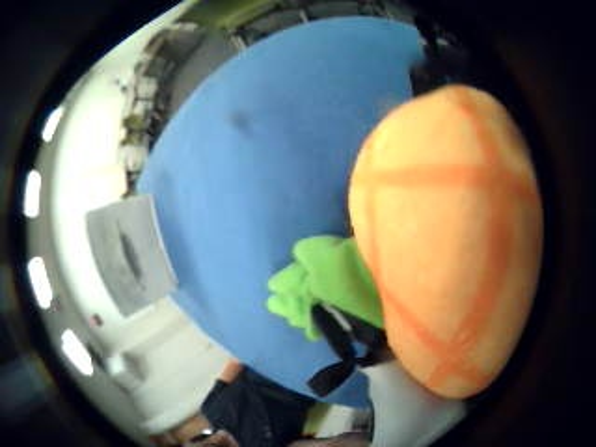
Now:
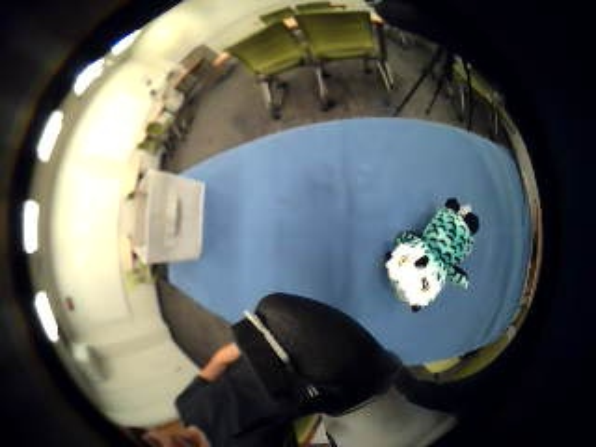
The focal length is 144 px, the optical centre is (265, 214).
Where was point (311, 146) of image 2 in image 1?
[303, 93]
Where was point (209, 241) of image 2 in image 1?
[180, 278]
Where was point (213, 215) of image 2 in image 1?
[171, 247]
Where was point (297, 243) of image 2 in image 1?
[285, 336]
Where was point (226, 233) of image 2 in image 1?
[190, 278]
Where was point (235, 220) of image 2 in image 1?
[192, 266]
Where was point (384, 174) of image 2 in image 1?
out of view
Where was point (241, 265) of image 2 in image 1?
[218, 321]
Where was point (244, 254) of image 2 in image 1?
[217, 313]
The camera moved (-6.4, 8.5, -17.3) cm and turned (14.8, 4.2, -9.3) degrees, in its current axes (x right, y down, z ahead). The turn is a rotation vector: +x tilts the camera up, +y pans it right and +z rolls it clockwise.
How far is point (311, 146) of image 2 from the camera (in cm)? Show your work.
In image 1: (303, 93)
Lens distortion: too large to triangulate
Depth: about 24.8 cm
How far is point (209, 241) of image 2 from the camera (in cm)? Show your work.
In image 1: (180, 278)
Lens distortion: too large to triangulate
Depth: about 37.4 cm
